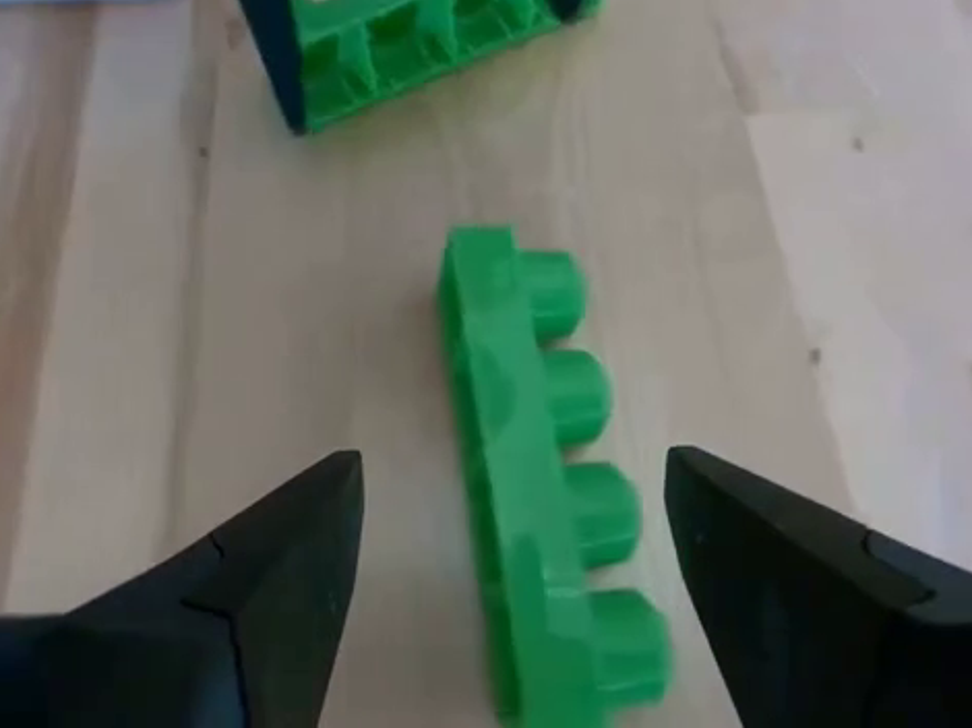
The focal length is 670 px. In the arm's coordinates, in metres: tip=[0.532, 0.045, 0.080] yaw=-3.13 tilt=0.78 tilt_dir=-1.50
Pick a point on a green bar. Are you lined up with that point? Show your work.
Green bar: pixel (538, 499)
Going straight down, the gripper lands at: (506, 519)
Gap right in the image ≈ 0.007 m
Gap up in the image ≈ 0.005 m
Image right, in the arm's axes = (cos(yaw), sin(yaw)) = (cos(-3.13), sin(-3.13)) = (-1.000, -0.012)
Image up, in the arm's axes = (-sin(yaw), cos(yaw)) = (0.012, -1.000)
Move = gap right * image right + gap up * image up = 0.007 * (-1.000, -0.012) + 0.005 * (0.012, -1.000) = (-0.007, -0.005) m
Goal = tip + move = (0.532, 0.045) + (-0.007, -0.005) = (0.525, 0.040) m
Length of the move = sqrt((-0.007)^2 + (-0.005)^2) = 0.009 m
Lined up (within 0.02 m)? 0.009 < 0.02, so yes
